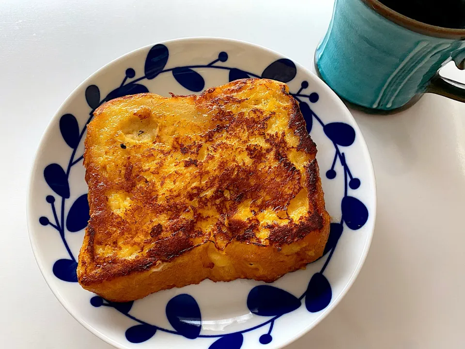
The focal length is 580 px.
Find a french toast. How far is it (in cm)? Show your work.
Position in the image: (199, 191)
Edges: (89, 222), (314, 158)
Size in pixels = sqrt((314 - 89)**2 + (222 - 158)**2) = 234 px
True size ~ 12.8 cm
Distance = focal length * true size / size in pixels = 580 * 12.8 / 234 = 31.7 cm
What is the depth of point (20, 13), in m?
0.41
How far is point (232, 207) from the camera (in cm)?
31.6
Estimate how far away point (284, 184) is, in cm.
31.5
